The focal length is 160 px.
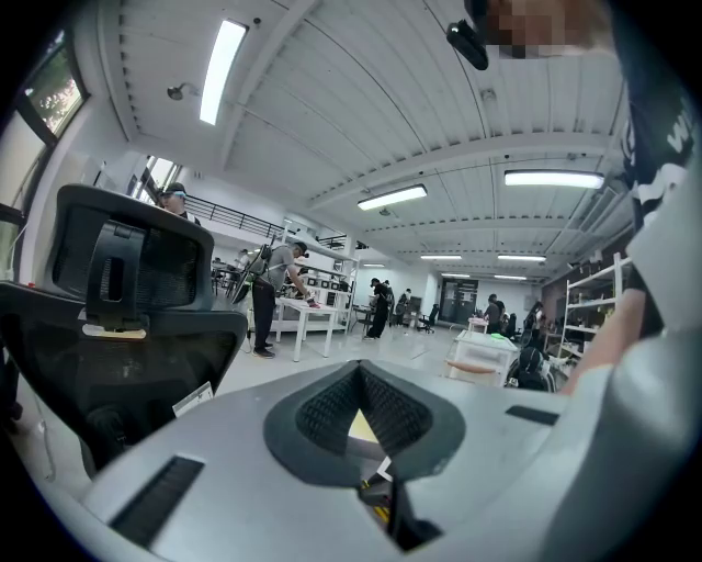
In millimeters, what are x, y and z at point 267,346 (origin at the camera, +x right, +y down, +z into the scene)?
(-1219, 953, 2126)

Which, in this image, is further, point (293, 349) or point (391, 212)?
point (391, 212)

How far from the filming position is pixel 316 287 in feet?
10.77

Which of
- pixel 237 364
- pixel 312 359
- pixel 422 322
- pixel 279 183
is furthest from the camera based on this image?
pixel 422 322

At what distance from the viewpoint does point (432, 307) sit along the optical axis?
460.4cm

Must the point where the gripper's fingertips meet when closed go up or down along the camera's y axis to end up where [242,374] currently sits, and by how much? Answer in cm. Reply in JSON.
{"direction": "down", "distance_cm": 94.2}

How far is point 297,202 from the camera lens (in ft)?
11.14

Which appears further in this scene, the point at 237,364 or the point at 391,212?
the point at 391,212

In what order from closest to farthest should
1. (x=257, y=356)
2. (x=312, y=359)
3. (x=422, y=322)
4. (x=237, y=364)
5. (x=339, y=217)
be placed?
(x=237, y=364) < (x=257, y=356) < (x=312, y=359) < (x=339, y=217) < (x=422, y=322)

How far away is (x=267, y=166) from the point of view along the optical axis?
2424 mm

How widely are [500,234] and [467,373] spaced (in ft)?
11.88

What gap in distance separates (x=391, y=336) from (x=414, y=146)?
383.7 cm

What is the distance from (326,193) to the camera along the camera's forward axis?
311.0 centimetres

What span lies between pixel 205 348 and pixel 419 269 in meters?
4.79

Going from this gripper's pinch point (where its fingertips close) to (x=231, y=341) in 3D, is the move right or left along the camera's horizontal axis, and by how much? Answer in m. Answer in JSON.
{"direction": "left", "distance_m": 0.267}

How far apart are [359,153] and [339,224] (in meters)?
2.15

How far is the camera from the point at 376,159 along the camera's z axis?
6.694ft

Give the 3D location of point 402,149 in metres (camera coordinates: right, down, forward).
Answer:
(0.643, -1.684, 1.767)

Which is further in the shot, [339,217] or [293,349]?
[339,217]

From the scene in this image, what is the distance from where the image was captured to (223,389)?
1.10 m

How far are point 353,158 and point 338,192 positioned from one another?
83.0cm

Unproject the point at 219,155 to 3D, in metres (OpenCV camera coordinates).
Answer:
(-2.124, -2.006, 1.847)

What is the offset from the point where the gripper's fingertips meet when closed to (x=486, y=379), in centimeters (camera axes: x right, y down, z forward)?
(98.5, 68.3, 80.3)

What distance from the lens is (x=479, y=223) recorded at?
279.1 centimetres

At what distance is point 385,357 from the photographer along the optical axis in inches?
104.09

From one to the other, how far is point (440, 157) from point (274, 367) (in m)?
3.21

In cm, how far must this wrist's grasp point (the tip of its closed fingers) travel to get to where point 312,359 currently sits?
238.2
